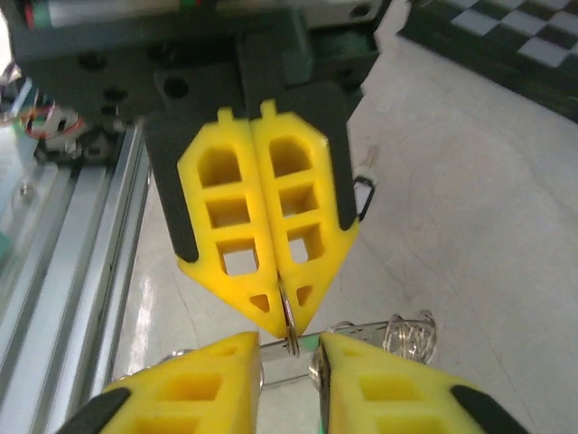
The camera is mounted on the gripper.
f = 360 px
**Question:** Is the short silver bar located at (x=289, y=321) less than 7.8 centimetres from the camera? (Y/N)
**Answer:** N.

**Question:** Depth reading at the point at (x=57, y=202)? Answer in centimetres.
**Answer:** About 29.1 centimetres.

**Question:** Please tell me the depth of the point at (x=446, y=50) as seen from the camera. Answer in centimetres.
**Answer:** About 41.4 centimetres.

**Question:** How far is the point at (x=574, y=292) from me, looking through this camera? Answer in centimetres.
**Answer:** About 26.6 centimetres.

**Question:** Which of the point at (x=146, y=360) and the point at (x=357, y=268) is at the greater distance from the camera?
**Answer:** The point at (x=357, y=268).

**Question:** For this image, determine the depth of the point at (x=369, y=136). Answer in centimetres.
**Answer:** About 34.7 centimetres.

